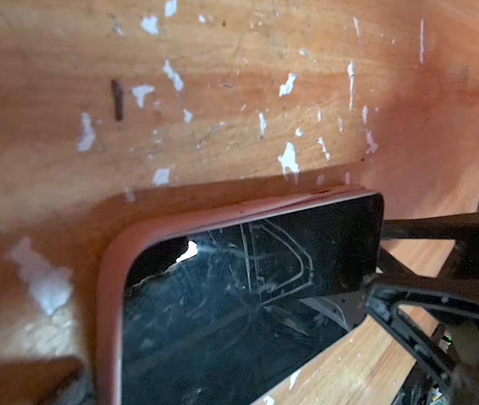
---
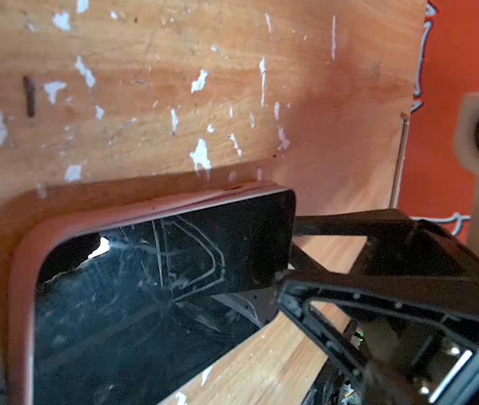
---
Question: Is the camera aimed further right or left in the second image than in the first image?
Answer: Right

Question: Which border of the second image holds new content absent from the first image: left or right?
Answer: Right

